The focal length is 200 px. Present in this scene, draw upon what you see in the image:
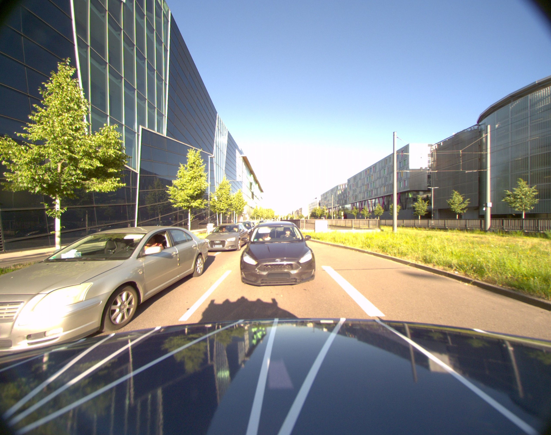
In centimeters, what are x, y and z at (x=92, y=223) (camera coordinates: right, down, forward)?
(-1167, 40, 1265)

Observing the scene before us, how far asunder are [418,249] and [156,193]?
21.4m

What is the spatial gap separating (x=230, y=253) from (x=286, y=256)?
6182mm

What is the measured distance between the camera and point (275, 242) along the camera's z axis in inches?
282

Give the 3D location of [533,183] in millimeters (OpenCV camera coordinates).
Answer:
(45497, -5930, 34380)

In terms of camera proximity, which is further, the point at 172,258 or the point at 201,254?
the point at 201,254

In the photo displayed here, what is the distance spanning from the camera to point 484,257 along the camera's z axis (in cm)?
693

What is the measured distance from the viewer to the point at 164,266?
3.98 meters

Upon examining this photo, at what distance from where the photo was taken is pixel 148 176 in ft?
59.4

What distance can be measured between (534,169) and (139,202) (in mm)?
59936

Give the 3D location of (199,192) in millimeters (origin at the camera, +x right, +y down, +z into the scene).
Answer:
(-6035, -1972, 15733)

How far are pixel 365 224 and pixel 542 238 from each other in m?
12.4

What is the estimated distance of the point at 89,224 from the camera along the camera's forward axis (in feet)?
40.9

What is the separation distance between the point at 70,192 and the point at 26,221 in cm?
533

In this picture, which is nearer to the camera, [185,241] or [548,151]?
[185,241]

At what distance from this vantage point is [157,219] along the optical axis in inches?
761

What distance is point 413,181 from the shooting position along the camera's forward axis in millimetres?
68134

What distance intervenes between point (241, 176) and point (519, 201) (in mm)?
59363

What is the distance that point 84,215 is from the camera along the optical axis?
1222 centimetres

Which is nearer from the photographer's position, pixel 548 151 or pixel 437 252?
pixel 437 252

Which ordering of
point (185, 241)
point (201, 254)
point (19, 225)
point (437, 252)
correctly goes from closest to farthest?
1. point (185, 241)
2. point (201, 254)
3. point (437, 252)
4. point (19, 225)

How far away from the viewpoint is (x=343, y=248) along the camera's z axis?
10036mm

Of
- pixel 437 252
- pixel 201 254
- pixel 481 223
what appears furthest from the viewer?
pixel 481 223
